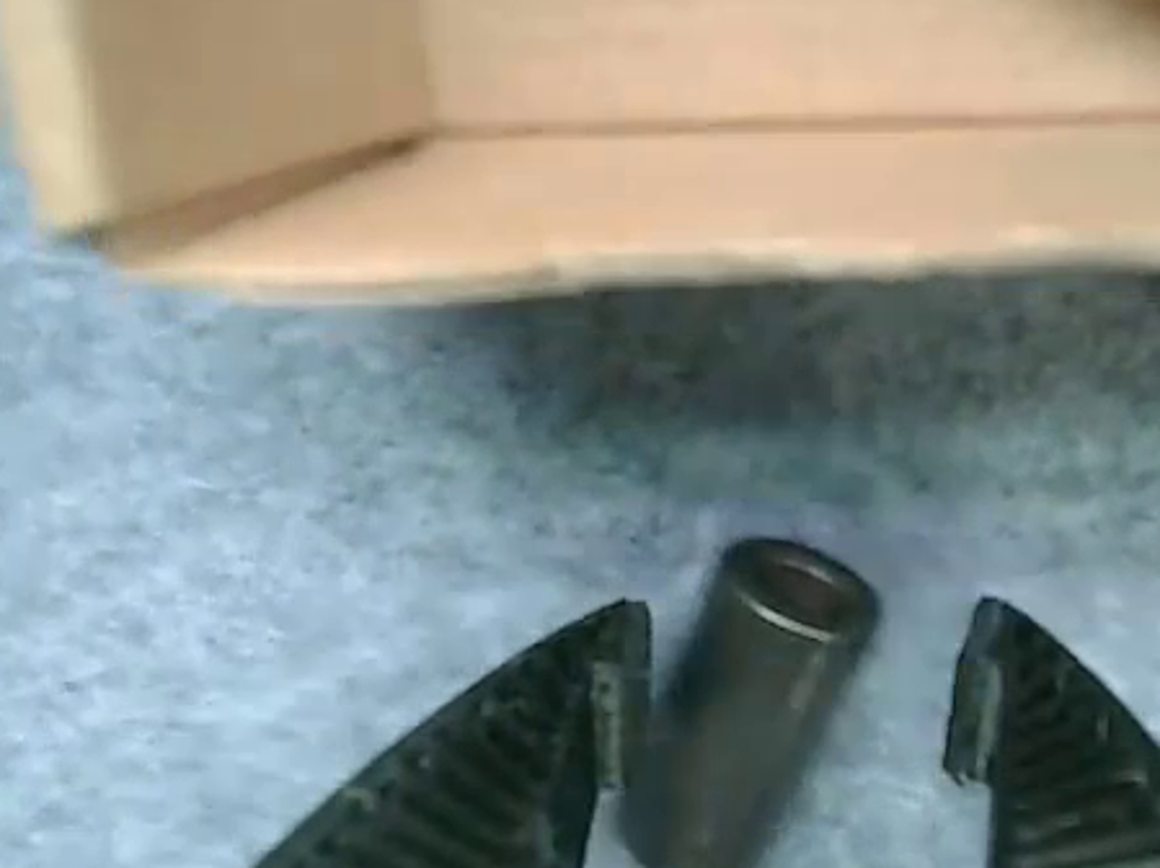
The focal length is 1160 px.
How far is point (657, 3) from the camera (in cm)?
10.6
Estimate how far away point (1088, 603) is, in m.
0.124
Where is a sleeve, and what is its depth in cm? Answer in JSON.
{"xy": [747, 701], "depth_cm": 11.5}
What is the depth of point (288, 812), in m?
0.142
